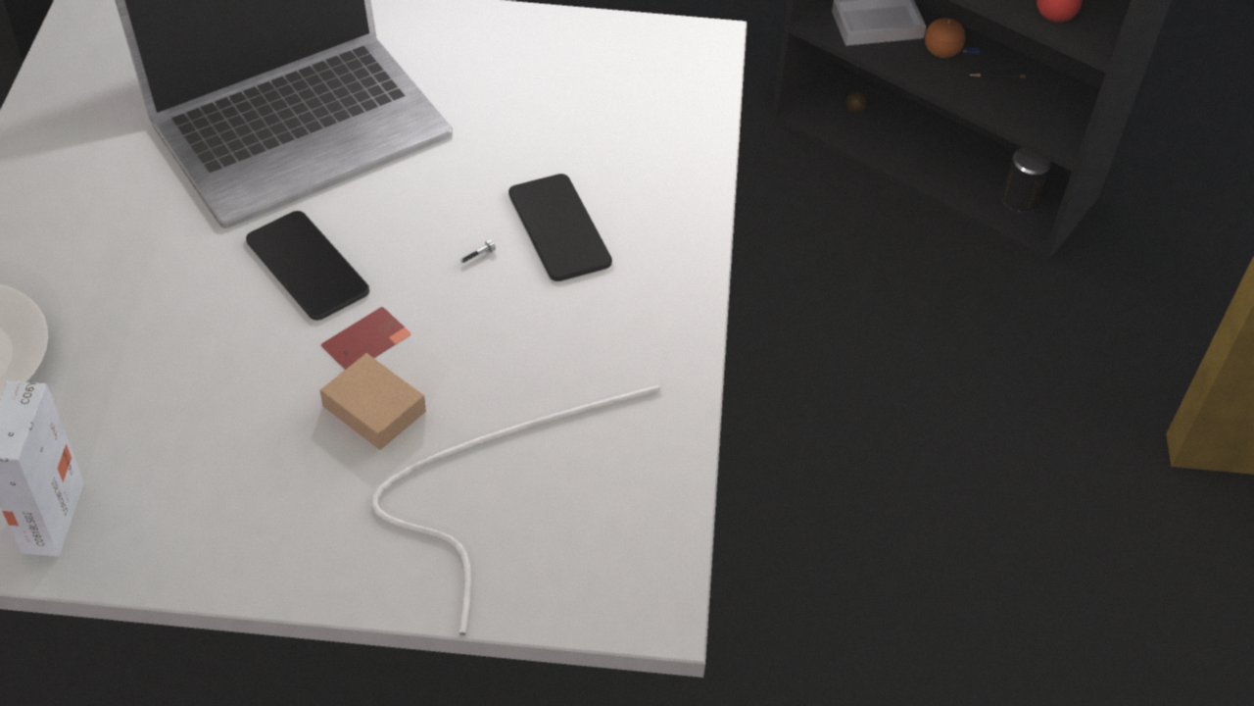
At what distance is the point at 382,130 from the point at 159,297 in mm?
351

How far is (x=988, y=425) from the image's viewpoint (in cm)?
290.0

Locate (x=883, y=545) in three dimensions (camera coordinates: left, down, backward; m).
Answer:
(-0.427, 0.321, -2.731)

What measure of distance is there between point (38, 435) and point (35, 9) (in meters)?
1.988

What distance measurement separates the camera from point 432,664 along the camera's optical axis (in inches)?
100.81

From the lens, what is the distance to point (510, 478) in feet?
5.592

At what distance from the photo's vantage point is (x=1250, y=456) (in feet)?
9.223

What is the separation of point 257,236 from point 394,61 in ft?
1.097

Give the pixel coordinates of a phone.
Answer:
[308, 265]

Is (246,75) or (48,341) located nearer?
(48,341)

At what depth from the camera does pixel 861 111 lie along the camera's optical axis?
3369mm

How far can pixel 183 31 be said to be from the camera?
6.417ft

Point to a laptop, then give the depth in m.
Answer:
(273, 96), 2.039 m

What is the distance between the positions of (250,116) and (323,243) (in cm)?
23.5

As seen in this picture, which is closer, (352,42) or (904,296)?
(352,42)

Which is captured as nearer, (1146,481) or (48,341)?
(48,341)

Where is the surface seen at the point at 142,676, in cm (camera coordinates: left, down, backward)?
(74.7, 49.8, -252.9)

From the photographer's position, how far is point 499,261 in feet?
6.220

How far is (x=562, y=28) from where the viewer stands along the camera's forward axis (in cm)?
216.2
